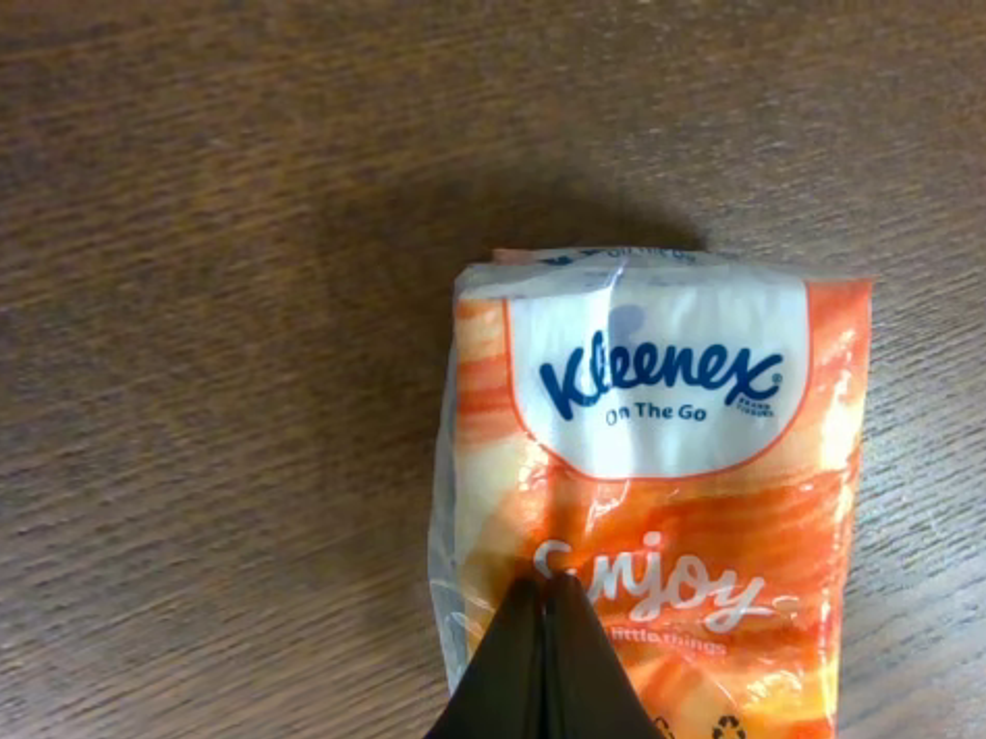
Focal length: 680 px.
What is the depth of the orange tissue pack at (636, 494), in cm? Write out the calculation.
Actual size ≈ 5.5 cm
Endpoints: (437, 476), (854, 514)
Size in the image = √((854 - 437)² + (514 - 476)²) = 419 px
Depth = focal length × actual size / size in the image = 680 × 5.5 / 419 = 8.9 cm
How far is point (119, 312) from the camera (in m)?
0.09
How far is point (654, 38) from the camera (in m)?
0.10
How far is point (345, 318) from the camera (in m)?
0.09
